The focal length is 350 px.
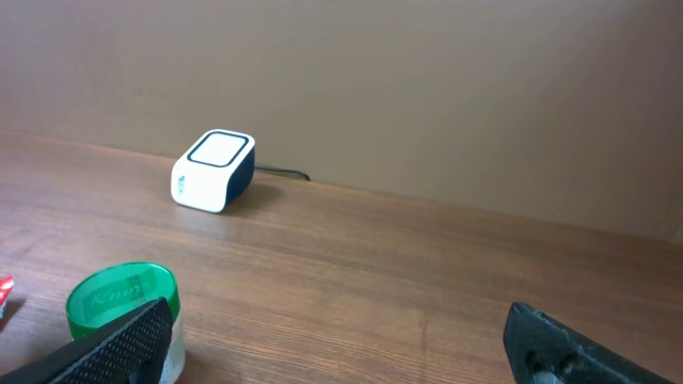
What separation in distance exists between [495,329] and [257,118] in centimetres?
48.2

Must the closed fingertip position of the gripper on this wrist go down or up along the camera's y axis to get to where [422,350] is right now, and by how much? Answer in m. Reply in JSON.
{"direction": "down", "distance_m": 0.113}

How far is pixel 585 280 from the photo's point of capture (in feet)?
1.496

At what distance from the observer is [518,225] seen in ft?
1.885

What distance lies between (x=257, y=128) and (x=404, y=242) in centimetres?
32.8

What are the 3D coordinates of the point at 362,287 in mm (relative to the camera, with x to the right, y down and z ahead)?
(27, 109, 389)

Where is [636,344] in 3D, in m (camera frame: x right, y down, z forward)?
(0.313, 0.161, 0.361)

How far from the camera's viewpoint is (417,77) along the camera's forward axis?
543mm

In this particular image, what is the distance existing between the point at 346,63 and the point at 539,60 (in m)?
0.288

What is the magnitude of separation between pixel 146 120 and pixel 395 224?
0.496 meters

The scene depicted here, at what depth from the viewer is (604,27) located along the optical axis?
0.479 meters

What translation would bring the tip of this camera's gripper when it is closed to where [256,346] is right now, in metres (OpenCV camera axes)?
(-0.071, 0.101, 0.207)

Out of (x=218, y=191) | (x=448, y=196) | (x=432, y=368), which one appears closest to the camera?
(x=432, y=368)

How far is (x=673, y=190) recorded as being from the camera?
0.556 meters

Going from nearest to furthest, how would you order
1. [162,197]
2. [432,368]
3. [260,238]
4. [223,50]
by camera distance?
[432,368] → [260,238] → [162,197] → [223,50]

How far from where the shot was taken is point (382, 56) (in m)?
0.538

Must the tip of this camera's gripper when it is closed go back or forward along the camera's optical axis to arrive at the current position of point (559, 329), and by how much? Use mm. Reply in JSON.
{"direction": "back", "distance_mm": 20}

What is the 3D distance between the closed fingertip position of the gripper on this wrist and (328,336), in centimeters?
24.7

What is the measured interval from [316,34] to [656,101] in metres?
0.519

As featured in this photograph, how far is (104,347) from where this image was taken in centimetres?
6.8

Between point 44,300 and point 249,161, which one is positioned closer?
point 44,300

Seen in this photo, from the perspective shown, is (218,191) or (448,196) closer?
(218,191)

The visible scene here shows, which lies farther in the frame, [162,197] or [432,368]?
[162,197]

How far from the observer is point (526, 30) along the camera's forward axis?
0.495 meters

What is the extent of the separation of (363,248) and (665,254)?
49.8 cm

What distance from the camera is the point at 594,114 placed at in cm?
52.6

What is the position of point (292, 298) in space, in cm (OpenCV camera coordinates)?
(-4.8, 11.3, 36.2)
